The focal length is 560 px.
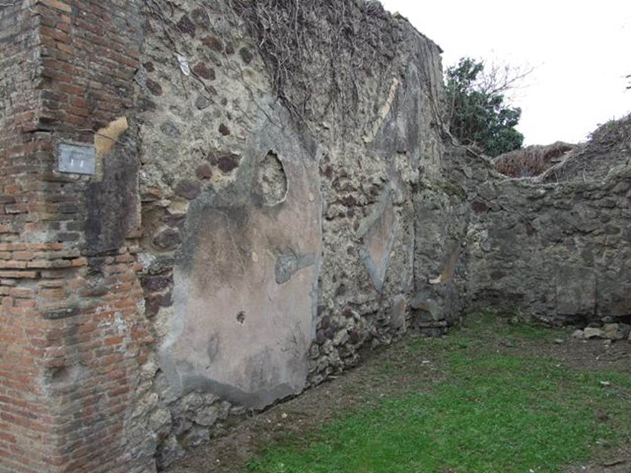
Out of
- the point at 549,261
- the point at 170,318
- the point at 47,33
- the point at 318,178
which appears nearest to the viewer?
the point at 47,33

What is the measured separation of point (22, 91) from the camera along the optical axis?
2.88m

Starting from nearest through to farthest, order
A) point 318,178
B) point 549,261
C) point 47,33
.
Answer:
point 47,33 → point 318,178 → point 549,261

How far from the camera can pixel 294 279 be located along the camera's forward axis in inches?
181

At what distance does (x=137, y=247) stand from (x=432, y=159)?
4.81 m

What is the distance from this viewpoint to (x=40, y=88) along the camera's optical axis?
2.80 m

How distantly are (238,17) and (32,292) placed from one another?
2.42 metres

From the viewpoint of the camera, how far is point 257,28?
424cm

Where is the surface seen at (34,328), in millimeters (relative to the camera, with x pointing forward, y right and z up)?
(2867, -1449, -475)

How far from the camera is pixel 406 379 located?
17.2ft

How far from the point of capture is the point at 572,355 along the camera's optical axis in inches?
232

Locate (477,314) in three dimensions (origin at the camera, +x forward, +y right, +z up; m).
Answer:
(7.34, 2.13, -1.03)

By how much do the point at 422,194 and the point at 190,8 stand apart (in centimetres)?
383

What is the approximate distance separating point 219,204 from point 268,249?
2.07ft

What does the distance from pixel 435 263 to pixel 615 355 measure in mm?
2106

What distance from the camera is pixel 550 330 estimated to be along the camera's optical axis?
6836 millimetres

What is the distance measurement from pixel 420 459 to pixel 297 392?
4.40 feet

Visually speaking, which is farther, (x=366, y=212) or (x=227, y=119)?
(x=366, y=212)

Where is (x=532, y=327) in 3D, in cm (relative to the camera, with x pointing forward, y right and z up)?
(694, 271, -114)

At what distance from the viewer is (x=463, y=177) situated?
25.1 feet

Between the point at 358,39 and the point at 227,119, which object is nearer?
the point at 227,119

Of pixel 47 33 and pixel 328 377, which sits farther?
pixel 328 377

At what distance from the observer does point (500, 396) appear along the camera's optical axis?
468cm
